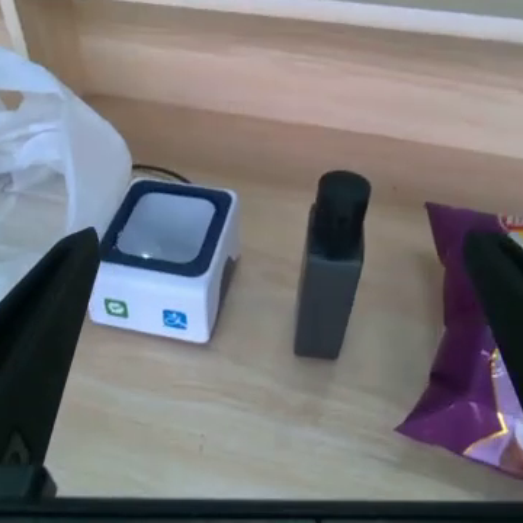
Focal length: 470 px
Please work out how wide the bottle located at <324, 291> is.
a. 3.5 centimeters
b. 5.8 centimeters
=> a
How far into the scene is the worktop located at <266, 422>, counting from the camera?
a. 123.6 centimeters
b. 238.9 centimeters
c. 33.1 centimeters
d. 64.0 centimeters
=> c
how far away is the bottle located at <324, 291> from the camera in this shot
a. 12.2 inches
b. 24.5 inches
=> a
